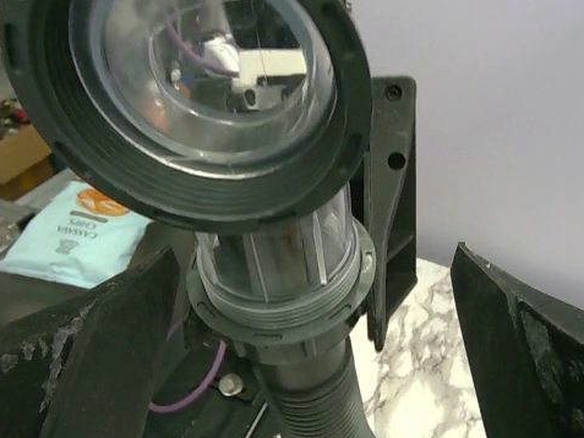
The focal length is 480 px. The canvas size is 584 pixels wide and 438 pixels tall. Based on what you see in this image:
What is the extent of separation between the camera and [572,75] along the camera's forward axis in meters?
0.567

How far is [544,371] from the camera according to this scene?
8.2 cm

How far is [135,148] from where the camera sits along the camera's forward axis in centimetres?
11.5

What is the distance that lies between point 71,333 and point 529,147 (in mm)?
678

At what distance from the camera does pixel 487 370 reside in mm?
113

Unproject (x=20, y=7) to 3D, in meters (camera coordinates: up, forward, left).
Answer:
(0.040, 0.092, 0.051)

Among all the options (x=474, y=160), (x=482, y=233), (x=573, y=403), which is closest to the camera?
(x=573, y=403)

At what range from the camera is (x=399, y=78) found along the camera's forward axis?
216 mm

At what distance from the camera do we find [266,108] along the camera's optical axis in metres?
0.117

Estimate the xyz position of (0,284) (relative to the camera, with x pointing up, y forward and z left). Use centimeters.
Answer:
(-9.8, 76.0, 43.6)

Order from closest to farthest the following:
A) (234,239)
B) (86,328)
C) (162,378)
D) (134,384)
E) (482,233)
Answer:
(86,328)
(134,384)
(234,239)
(162,378)
(482,233)

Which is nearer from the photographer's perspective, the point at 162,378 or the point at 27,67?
the point at 27,67

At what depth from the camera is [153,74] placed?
0.114 meters

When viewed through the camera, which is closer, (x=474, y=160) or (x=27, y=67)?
(x=27, y=67)

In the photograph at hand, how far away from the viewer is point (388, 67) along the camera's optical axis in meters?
0.672

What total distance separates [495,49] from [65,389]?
0.638 m

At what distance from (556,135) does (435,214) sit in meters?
0.227

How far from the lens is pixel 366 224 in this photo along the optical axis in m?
0.203

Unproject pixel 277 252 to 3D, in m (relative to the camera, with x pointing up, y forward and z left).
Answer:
(-0.010, 0.145, 0.004)

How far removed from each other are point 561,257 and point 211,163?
747mm

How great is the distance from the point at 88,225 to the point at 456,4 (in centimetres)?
63.3

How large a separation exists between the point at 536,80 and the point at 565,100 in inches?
1.81

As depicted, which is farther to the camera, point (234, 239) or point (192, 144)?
point (234, 239)
